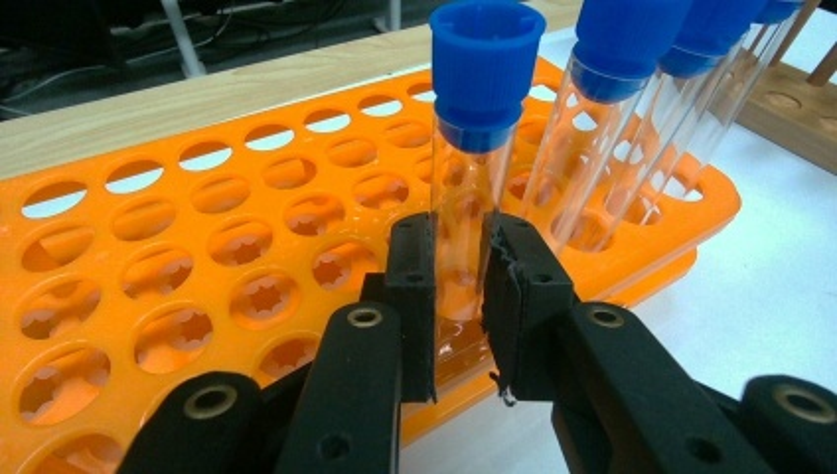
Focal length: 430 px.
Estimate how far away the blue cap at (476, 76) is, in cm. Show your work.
True size: about 1.3 cm
Edges: (433, 76), (532, 76)
Size in pixels = 532 - 433 = 99 px
Distance from the camera = focal length * true size / size in pixels = 430 * 1.3 / 99 = 5.6 cm
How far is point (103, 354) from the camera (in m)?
0.100
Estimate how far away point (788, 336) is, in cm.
16.2
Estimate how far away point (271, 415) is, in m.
0.065
